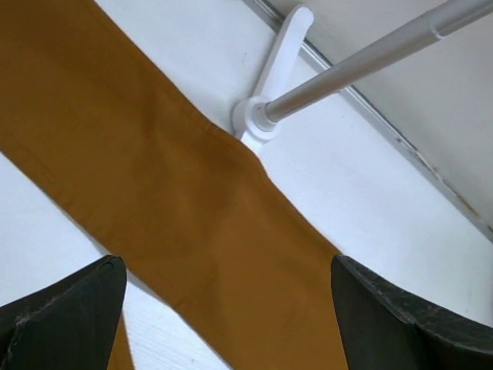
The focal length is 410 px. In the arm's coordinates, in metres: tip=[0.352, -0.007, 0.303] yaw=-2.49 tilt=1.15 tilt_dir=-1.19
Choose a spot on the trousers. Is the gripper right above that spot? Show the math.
Trousers: pixel (167, 171)
Going straight down, the gripper lands at: (86, 284)
Gap right in the picture ~ 0.075 m
Gap up in the picture ~ 0.121 m
Picture right, in the arm's axes = (cos(yaw), sin(yaw)) = (cos(-2.49), sin(-2.49)) = (-0.795, -0.606)
Picture up, in the arm's axes = (-sin(yaw), cos(yaw)) = (0.606, -0.795)
Move = gap right * picture right + gap up * picture up = 0.075 * (-0.795, -0.606) + 0.121 * (0.606, -0.795) = (0.014, -0.142) m
Goal = tip + move = (0.352, -0.007) + (0.014, -0.142) = (0.366, -0.149) m
Distance to move = sqrt(0.014**2 + (-0.142)**2) = 0.143 m
Lined up (within 0.02 m)? 0.143 >= 0.02, so no
